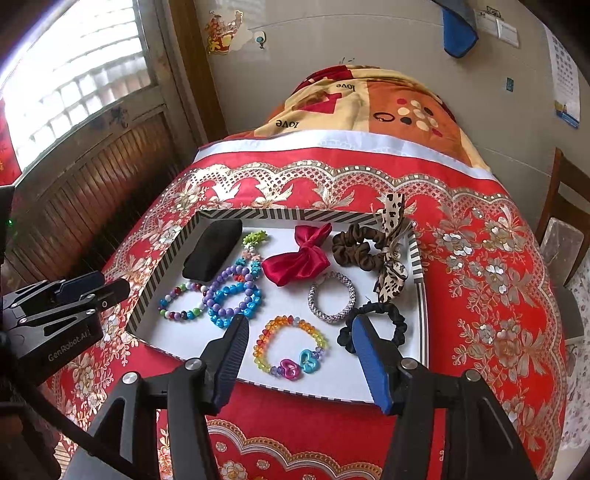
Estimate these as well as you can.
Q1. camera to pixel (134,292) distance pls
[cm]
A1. 30.1 centimetres

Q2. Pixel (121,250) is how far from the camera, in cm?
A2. 38.1 centimetres

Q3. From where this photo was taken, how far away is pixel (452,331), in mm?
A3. 203 millimetres

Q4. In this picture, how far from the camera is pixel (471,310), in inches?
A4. 8.3 inches

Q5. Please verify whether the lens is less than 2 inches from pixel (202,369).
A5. no

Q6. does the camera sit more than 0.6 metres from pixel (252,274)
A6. no

